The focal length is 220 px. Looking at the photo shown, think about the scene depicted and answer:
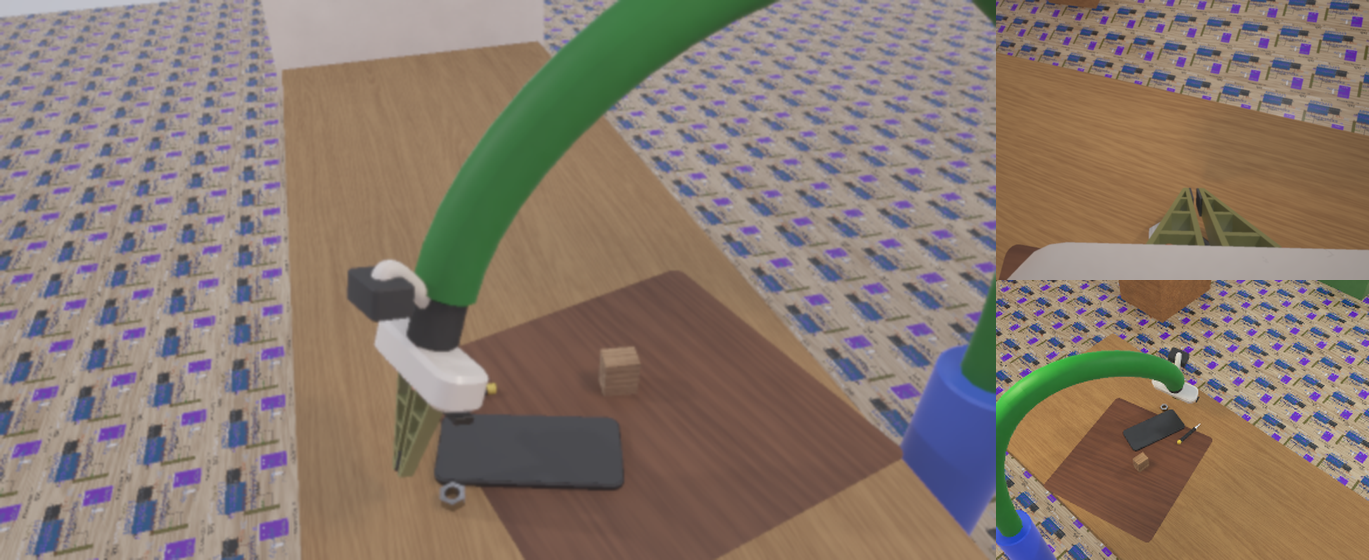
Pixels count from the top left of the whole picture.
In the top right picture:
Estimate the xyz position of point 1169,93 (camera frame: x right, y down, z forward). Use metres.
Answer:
(-0.014, -0.045, 0.208)

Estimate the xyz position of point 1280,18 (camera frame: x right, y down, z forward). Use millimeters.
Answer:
(469, -593, 1111)

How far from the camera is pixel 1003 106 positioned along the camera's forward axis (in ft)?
0.742

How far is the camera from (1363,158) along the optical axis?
17.6cm

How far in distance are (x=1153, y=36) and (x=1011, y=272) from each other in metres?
1.204

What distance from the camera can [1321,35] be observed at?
106.1 cm

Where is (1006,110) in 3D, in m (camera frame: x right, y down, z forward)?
(-0.197, -0.033, 0.225)

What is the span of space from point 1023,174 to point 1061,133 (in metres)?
0.055

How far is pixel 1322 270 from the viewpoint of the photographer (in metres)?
0.054

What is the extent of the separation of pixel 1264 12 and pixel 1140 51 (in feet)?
2.146

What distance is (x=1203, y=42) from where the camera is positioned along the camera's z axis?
112.3 centimetres

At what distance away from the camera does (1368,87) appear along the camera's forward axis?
97.3 cm

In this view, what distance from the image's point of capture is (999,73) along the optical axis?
0.788ft

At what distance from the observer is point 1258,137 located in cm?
18.8

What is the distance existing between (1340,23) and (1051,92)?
1.295 m

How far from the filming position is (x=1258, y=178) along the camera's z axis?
0.179 metres
